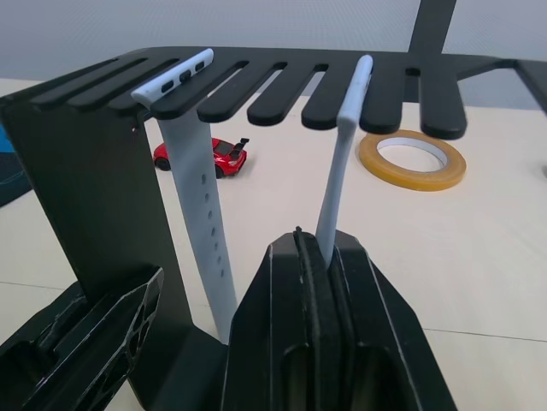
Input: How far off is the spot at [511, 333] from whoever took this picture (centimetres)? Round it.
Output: ~22 centimetres
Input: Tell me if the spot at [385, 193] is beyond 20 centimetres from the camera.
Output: yes
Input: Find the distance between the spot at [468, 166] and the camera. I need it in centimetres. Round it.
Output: ~38 centimetres
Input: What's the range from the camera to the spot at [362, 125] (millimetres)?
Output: ~62 millimetres
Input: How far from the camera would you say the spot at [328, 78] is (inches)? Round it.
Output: ~3 inches
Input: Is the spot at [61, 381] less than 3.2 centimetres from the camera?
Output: no
